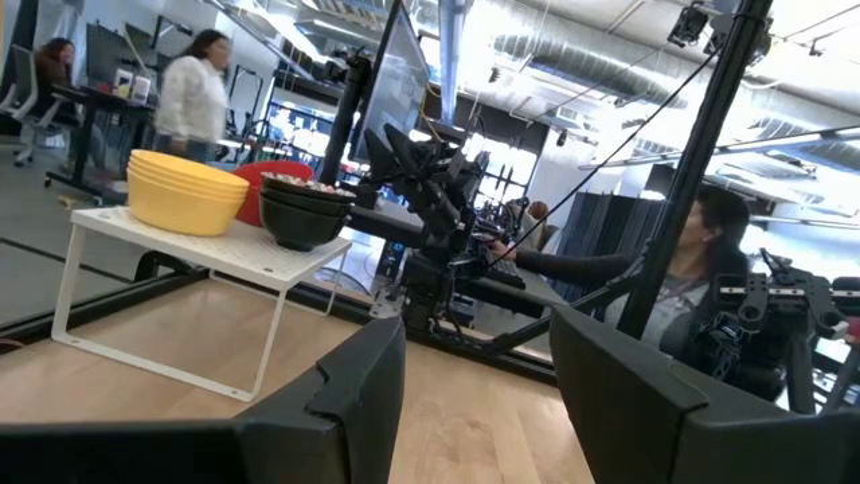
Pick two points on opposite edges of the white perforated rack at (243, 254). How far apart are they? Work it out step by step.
Real span ≈ 15.0 cm
Opposite edges: (184, 381), (209, 238)
Span in the image = √((209 − 184)² + (381 − 238)²) = 145 px
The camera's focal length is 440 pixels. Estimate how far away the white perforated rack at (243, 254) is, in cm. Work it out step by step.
Distance = focal length × real span / span in the image = 440 × 15.0 / 145 = 45.5 cm
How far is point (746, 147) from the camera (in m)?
4.306
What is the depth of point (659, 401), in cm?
6.3
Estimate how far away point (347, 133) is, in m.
1.156
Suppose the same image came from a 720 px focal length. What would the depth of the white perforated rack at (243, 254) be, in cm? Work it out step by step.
Distance = focal length × real span / span in the image = 720 × 15.0 / 145 = 74.5 cm
